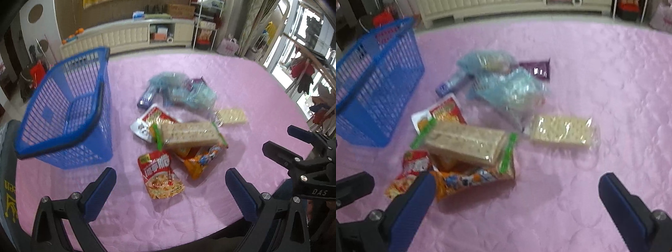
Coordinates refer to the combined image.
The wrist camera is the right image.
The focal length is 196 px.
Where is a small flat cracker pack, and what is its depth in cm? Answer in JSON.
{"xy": [561, 132], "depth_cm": 25.5}
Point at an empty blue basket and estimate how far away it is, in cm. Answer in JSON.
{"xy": [369, 91], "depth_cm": 21.4}
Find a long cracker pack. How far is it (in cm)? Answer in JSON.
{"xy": [466, 144], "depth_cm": 23.5}
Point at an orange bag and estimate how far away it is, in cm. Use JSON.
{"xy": [471, 178], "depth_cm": 20.7}
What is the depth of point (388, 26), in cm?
32.3
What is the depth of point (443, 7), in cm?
139.5
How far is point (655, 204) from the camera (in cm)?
17.8
